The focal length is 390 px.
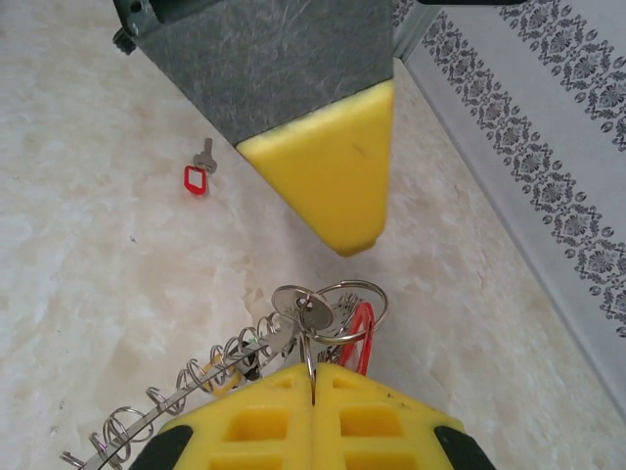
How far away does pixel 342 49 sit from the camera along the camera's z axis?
7.5 centimetres

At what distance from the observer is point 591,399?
463 millimetres

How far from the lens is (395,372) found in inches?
14.56

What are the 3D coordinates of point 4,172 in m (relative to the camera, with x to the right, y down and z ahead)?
(-0.258, -0.055, 0.318)

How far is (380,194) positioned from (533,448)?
16.80 inches

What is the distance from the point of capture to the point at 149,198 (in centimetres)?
36.3

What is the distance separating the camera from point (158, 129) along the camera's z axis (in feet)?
1.364

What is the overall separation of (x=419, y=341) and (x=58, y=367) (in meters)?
0.319

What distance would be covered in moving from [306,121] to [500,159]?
0.667m

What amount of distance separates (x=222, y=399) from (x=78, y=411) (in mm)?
239

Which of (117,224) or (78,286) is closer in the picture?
(78,286)

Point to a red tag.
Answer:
(363, 333)

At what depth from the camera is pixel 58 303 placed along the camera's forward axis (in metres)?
0.281

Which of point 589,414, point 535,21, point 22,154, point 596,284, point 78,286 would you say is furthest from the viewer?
point 535,21

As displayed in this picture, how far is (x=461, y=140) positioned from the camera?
706 mm

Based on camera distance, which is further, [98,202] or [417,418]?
[98,202]

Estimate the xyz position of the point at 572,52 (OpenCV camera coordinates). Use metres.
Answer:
(0.378, -0.272, 0.554)

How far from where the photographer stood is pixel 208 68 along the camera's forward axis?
0.074 meters
